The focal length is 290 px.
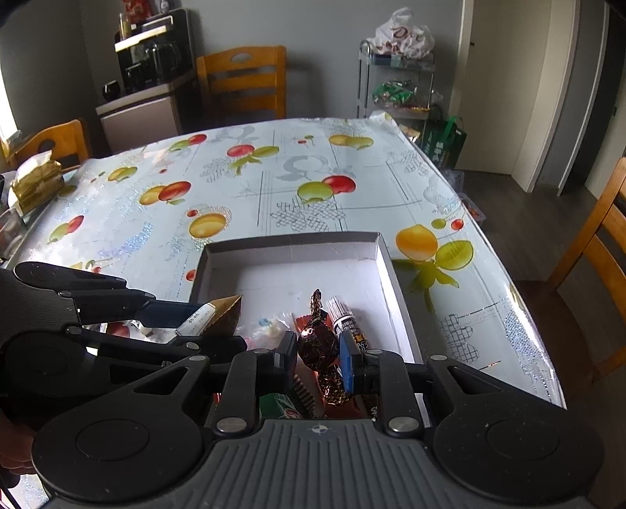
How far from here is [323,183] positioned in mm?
444

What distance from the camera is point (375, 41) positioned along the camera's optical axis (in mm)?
982

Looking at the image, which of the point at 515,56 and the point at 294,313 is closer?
the point at 294,313

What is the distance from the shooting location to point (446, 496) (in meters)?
0.04

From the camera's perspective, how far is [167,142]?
605 millimetres

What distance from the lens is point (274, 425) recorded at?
55 mm

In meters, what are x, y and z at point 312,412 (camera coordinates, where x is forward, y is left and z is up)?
(0.167, 0.004, -0.091)

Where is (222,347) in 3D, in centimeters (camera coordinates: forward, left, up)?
(16.6, 5.9, -4.8)

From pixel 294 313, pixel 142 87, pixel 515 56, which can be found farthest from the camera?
pixel 515 56

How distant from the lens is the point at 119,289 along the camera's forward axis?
0.549 feet

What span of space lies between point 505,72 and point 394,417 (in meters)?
2.17

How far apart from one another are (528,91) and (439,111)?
3.171ft

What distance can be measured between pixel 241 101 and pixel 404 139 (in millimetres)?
1051

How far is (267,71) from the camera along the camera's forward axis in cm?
115.2

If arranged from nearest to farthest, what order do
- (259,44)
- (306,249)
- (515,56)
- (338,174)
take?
(306,249)
(338,174)
(259,44)
(515,56)

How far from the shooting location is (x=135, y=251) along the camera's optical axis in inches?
13.98

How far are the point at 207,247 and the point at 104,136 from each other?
130.8 centimetres

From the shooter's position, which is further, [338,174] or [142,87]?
[142,87]

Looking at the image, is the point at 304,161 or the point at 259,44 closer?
the point at 304,161

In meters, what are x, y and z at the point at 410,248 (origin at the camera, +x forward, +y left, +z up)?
(0.342, -0.110, 0.023)

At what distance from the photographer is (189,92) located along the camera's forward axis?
1.09 metres

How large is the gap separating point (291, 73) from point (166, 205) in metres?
1.18

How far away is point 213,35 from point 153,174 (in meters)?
1.08
